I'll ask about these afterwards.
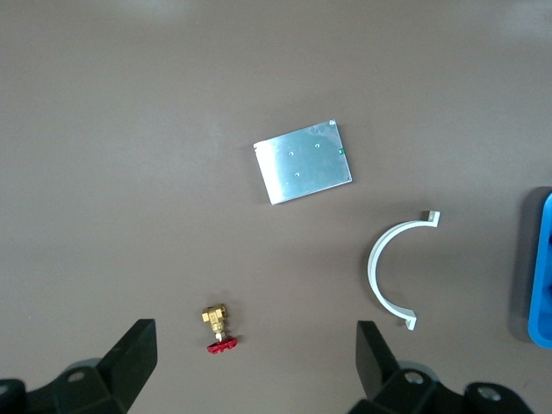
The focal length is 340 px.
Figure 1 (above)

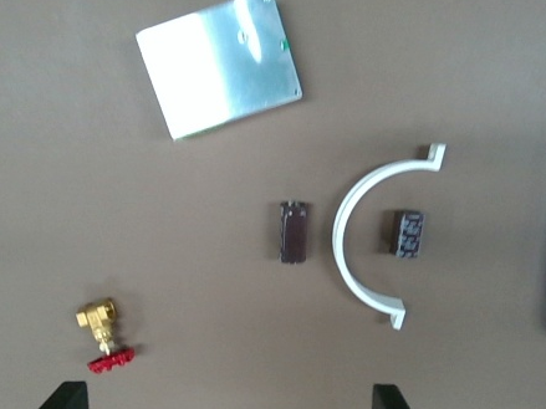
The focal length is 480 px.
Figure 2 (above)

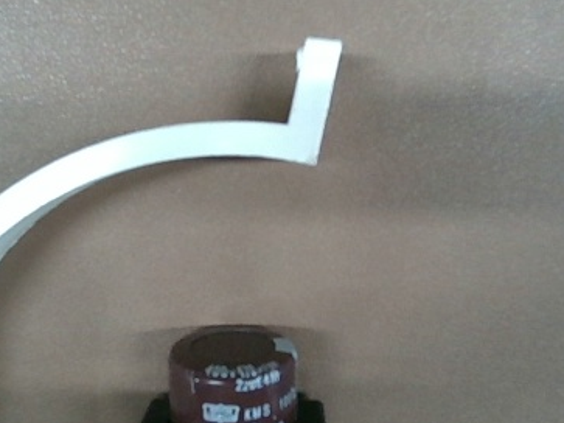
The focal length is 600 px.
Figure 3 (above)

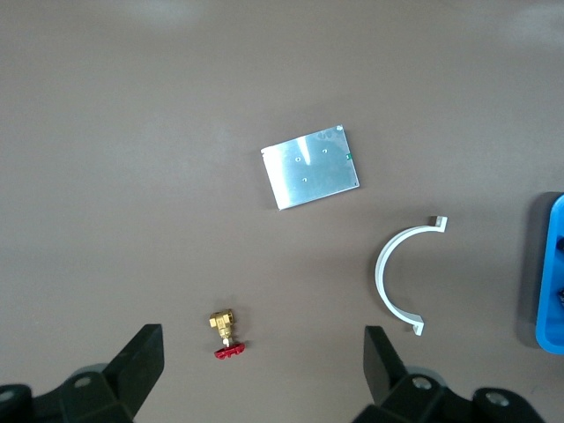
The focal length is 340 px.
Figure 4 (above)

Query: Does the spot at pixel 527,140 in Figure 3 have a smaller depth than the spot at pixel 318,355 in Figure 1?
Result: Yes
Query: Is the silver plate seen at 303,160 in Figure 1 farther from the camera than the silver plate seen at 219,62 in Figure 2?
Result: Yes
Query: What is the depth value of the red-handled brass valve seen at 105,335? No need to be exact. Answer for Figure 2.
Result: Roughly 0.52 m
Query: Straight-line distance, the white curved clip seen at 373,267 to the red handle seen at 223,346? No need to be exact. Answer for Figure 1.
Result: Roughly 0.28 m
